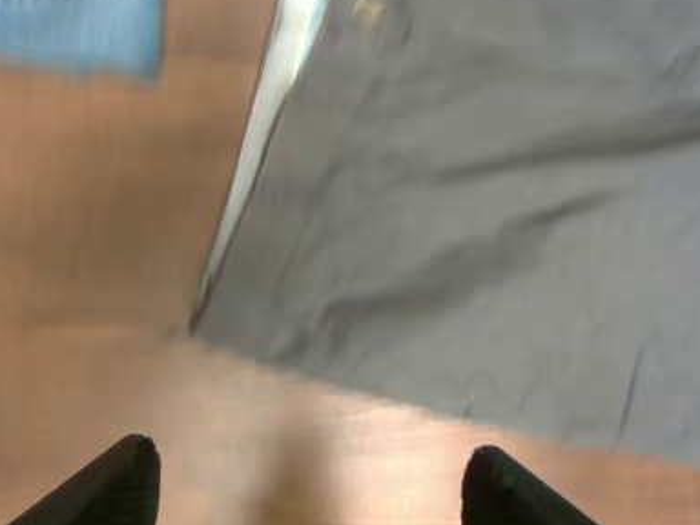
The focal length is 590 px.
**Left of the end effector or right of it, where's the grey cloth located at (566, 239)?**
right

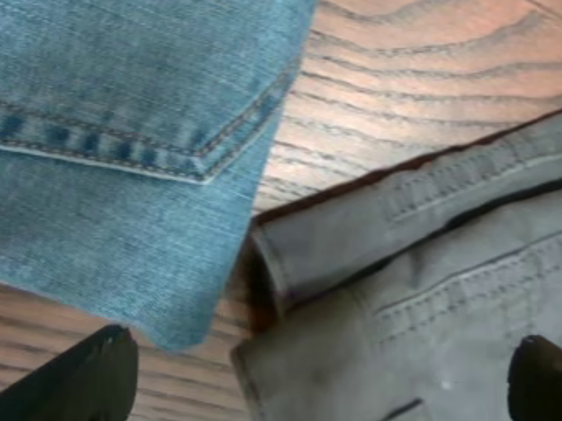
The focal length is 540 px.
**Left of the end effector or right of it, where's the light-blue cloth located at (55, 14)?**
left

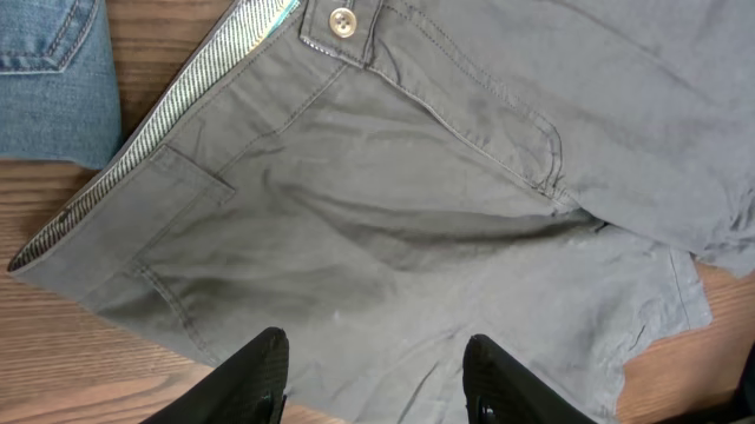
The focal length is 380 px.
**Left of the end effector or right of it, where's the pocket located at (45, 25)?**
left

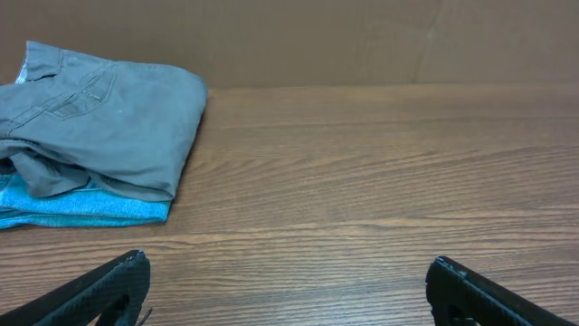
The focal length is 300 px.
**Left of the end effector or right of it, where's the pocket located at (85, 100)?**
left

